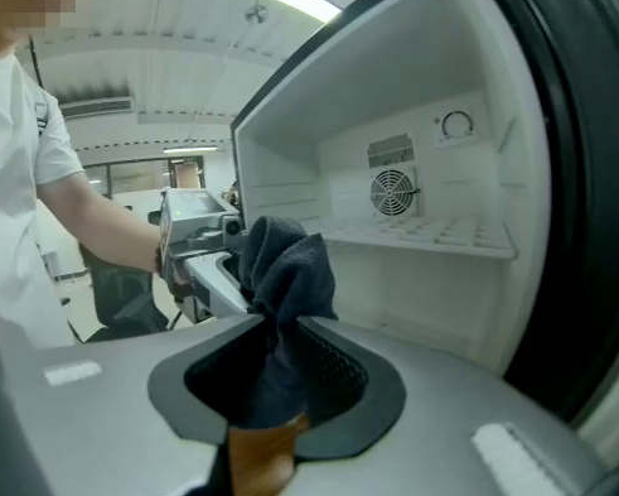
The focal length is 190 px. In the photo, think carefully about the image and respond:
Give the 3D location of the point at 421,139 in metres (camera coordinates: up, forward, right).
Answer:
(0.168, 0.262, 0.188)

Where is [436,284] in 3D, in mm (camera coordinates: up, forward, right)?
(-68, 314, 225)

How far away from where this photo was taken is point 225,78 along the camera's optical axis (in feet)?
6.171

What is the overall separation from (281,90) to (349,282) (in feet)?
1.347

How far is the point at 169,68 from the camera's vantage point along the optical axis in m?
1.320

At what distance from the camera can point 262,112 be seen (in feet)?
0.770

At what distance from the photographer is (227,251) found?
0.194m

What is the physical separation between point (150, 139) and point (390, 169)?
491.6cm

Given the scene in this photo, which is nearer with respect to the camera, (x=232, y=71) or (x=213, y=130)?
(x=232, y=71)

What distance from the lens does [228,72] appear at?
176.6 centimetres

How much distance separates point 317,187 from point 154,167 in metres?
5.070

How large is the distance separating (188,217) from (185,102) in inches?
141.20

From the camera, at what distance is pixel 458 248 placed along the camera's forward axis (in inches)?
5.42

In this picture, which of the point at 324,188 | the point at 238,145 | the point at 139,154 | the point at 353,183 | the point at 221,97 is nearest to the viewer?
the point at 238,145

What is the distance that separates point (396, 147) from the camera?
0.298m

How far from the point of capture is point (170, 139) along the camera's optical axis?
10.498ft

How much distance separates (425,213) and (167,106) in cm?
381.0

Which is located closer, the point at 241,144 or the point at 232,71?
the point at 241,144

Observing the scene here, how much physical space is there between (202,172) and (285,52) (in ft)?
11.223

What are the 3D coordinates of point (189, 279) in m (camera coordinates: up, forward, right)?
(-0.033, 0.162, -0.113)

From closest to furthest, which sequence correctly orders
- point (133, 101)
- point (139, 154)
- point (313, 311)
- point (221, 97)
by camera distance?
point (313, 311) < point (133, 101) < point (221, 97) < point (139, 154)

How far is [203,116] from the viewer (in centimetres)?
270.9

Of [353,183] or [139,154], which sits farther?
[139,154]
